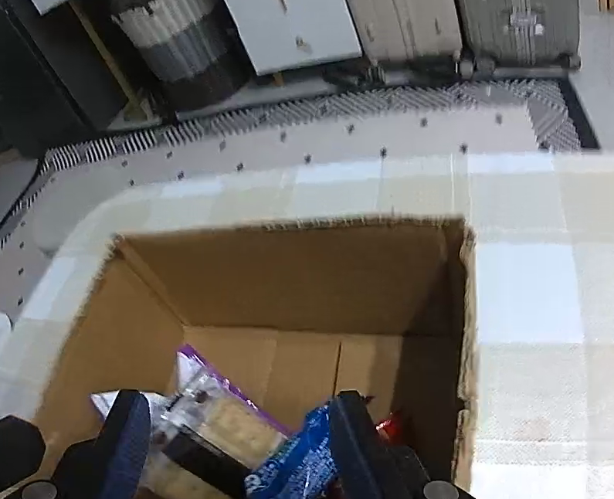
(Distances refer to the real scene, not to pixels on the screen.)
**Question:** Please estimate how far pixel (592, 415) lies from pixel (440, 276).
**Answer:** approx. 113 mm

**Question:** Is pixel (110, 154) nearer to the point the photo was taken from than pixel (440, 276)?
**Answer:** no

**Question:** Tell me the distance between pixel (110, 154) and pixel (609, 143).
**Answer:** approx. 1605 mm

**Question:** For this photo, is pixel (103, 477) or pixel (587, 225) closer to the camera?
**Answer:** pixel (103, 477)

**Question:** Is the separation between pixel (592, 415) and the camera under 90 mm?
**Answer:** no

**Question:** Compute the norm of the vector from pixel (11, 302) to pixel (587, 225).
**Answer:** approx. 1503 mm

